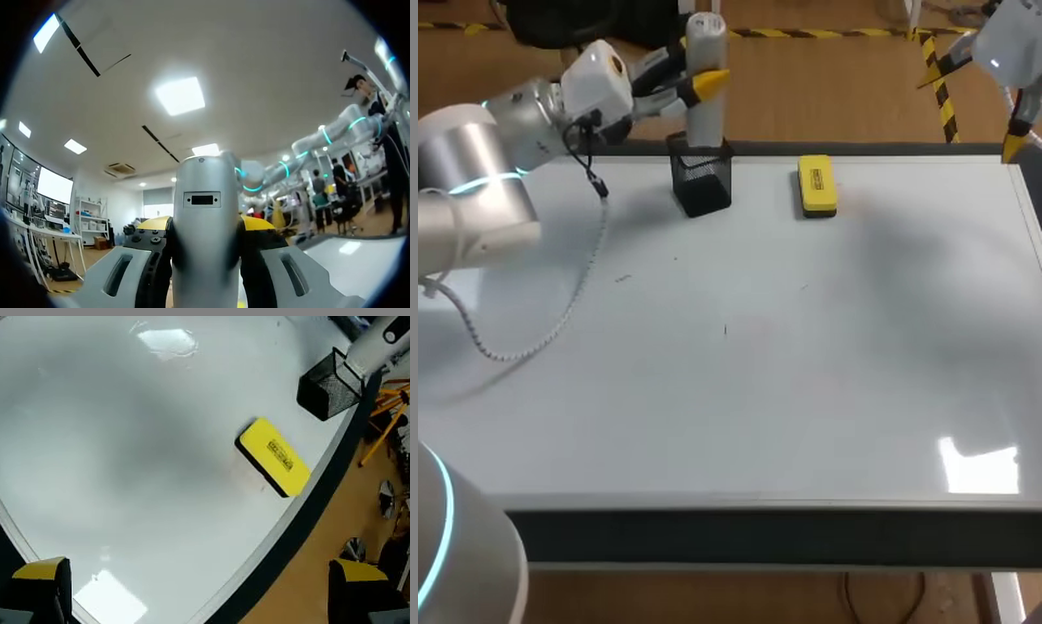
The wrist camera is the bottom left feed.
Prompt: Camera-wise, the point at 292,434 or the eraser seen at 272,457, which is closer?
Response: It looks like the eraser seen at 272,457 is nearer.

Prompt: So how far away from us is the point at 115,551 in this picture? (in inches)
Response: Estimated at 8.8 in.

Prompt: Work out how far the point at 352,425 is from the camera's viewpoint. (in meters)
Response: It's 0.415 m away.

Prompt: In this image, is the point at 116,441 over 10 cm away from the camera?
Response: yes

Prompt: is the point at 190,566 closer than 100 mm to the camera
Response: no

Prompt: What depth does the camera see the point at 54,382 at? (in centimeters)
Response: Depth: 23.6 cm.

